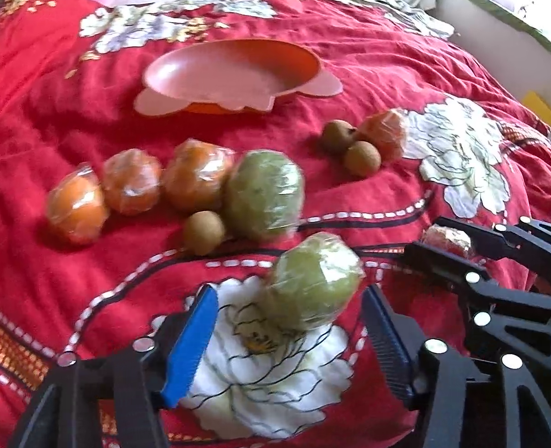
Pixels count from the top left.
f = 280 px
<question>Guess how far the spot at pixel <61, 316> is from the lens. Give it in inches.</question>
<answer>4.3in.</answer>
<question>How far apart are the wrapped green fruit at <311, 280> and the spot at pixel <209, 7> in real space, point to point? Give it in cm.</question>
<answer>Straight line: 46.5cm.</answer>
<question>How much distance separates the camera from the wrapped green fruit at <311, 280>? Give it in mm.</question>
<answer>The camera is 119mm from the wrapped green fruit at <311, 280>.</answer>
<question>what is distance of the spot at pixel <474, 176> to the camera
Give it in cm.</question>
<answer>It's 18.9cm away.</answer>
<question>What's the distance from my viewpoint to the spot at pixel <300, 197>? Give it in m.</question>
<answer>About 0.152m.</answer>
